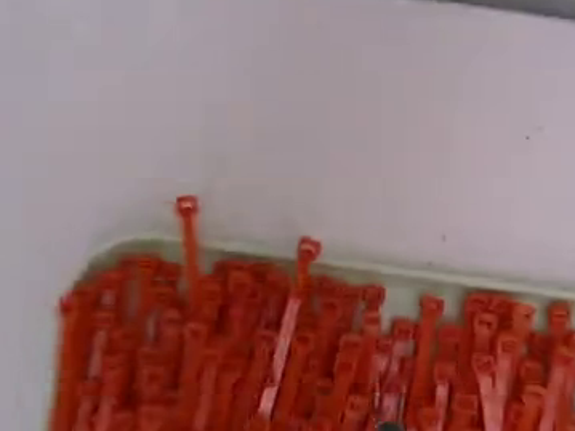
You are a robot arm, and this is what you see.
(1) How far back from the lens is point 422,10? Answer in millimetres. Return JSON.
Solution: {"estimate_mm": 295}
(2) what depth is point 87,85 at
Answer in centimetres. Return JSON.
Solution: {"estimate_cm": 29.7}
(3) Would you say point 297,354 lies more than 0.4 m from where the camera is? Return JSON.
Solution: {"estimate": false}
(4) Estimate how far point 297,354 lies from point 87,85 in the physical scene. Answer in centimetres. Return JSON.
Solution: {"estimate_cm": 15.6}
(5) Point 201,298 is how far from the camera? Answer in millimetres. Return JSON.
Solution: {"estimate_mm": 265}
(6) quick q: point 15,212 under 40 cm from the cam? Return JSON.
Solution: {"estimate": true}
